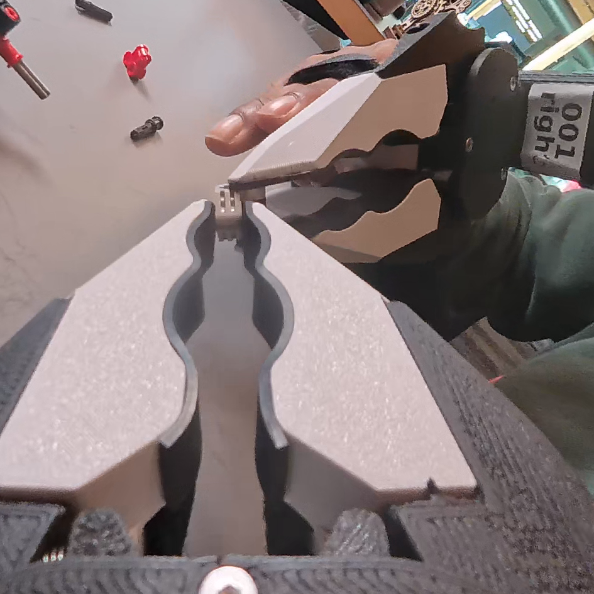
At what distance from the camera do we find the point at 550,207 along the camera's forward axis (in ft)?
1.364

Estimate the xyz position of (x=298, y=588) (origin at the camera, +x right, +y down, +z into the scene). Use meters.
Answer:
(-0.001, 0.029, 0.054)

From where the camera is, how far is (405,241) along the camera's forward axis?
20.8 cm

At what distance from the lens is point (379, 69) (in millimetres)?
168

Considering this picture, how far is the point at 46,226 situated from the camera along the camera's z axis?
175mm

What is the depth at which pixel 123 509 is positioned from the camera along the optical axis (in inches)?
2.67

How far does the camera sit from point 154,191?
0.234 metres

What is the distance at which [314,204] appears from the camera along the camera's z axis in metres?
0.204

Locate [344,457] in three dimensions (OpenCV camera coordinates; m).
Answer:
(0.005, 0.021, 0.071)

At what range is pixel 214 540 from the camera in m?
0.175

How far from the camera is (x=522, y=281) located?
0.421m
